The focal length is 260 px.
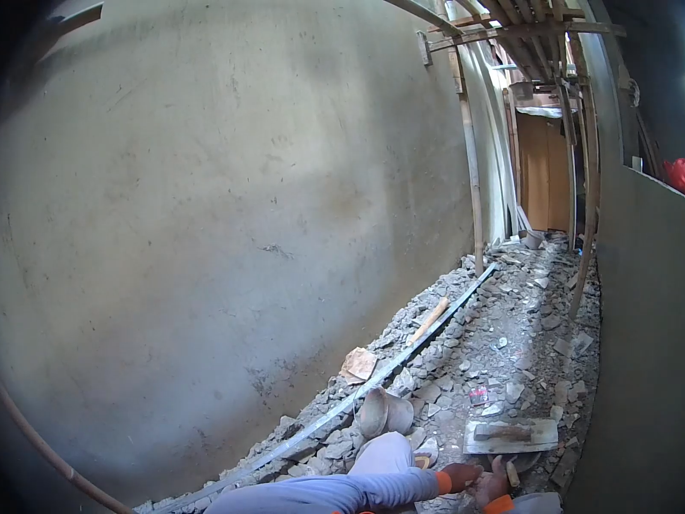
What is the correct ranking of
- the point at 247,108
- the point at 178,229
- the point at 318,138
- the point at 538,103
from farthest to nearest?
1. the point at 538,103
2. the point at 318,138
3. the point at 247,108
4. the point at 178,229

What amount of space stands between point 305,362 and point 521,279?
1700 mm

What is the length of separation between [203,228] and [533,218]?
4.251 metres

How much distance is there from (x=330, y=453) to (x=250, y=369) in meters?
0.509

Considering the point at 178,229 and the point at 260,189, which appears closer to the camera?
the point at 178,229

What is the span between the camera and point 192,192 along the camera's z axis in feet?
2.411

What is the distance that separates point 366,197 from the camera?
124.7 centimetres

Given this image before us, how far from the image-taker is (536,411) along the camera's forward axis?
2.751 ft

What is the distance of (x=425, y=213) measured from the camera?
1.606 metres

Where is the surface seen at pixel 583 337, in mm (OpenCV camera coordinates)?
(1499, 507, 1069)

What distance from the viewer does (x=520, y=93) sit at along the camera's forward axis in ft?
5.802

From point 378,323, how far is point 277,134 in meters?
1.101

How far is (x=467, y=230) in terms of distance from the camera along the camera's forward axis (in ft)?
6.558

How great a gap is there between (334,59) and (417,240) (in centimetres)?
115.2

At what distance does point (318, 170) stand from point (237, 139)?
1.198ft

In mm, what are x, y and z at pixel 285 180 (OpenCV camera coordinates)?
(-218, -287, 955)

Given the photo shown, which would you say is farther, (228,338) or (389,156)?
(389,156)

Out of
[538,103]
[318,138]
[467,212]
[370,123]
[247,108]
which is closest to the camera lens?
[247,108]

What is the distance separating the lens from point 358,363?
4.144 ft

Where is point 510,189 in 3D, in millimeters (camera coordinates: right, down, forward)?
(2041, -859, 2688)

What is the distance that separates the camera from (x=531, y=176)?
3036mm

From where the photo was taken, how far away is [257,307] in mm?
954

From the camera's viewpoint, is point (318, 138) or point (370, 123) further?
point (370, 123)
